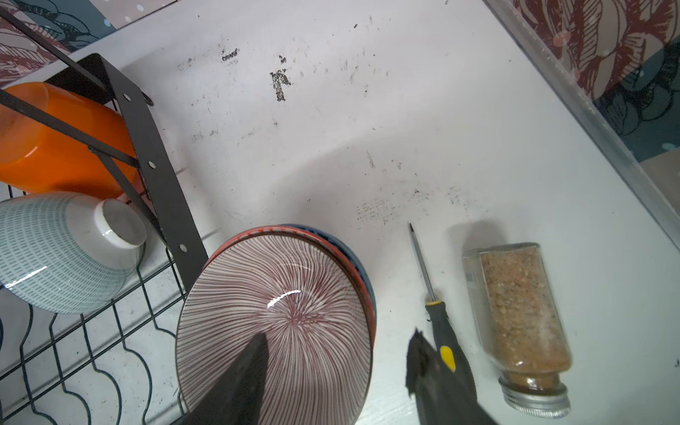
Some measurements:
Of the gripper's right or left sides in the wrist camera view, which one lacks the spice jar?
left

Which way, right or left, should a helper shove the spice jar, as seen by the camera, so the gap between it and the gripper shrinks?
left

